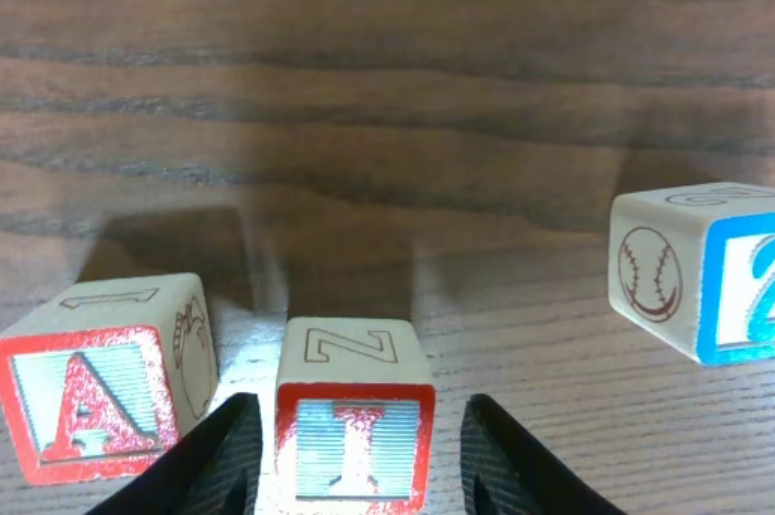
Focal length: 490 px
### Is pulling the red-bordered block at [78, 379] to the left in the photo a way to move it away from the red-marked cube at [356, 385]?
yes

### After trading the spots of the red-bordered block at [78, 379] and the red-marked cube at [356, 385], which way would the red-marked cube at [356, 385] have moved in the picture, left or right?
left

